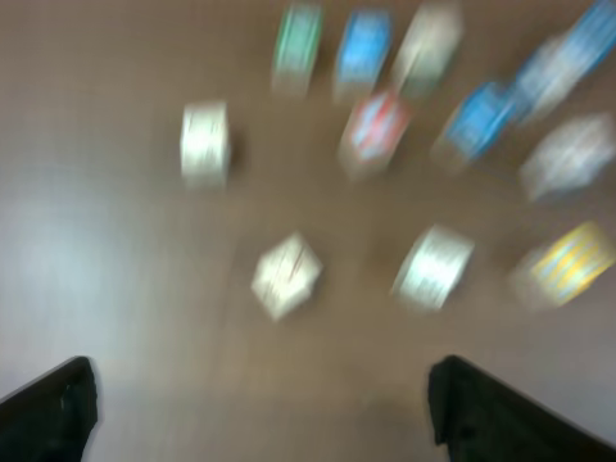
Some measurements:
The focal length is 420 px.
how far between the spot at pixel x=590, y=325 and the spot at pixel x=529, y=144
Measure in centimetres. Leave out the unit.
13.8
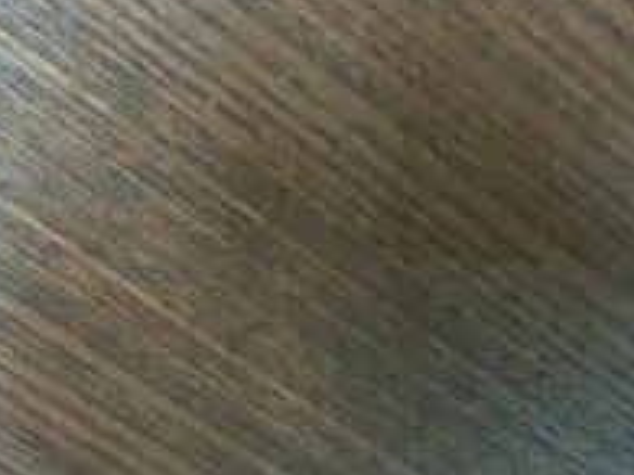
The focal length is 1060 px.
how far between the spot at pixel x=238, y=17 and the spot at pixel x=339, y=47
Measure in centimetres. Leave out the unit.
1.1
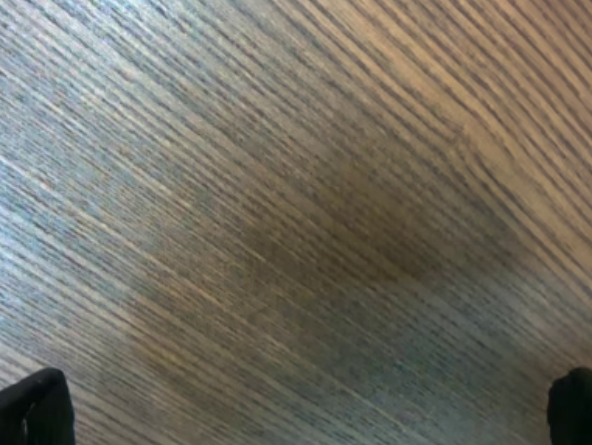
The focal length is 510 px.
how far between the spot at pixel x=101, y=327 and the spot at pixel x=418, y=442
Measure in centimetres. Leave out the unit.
8.4
